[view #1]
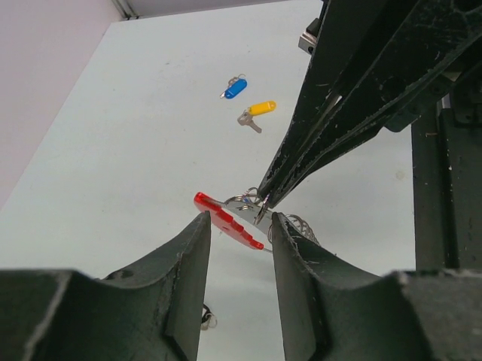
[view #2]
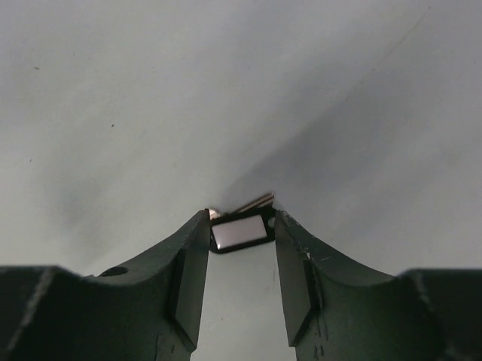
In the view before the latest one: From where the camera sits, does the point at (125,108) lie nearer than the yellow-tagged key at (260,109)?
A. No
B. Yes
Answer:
A.
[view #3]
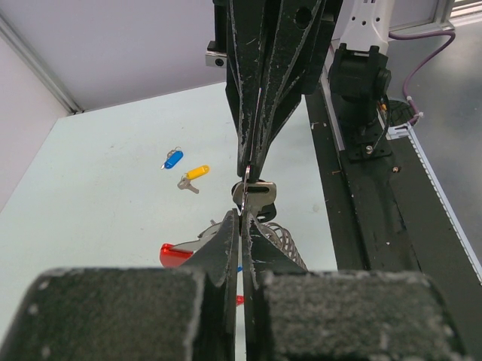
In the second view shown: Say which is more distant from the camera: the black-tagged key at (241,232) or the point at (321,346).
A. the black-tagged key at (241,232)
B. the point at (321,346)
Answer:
A.
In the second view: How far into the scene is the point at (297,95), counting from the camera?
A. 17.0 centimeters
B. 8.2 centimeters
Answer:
A.
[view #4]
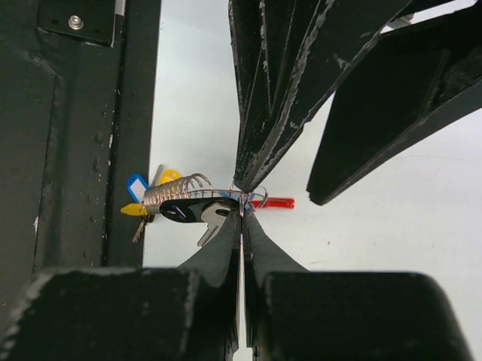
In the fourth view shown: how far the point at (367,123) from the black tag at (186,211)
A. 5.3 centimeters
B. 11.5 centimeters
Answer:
B.
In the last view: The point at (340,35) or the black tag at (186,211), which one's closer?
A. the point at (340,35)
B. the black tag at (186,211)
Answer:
A.
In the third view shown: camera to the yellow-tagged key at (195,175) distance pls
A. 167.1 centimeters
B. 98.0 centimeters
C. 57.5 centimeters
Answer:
C.
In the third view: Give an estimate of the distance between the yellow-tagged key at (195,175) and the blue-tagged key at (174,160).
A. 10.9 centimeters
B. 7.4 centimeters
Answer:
B.
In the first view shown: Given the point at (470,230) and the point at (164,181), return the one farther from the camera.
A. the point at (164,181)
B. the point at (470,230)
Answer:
A.
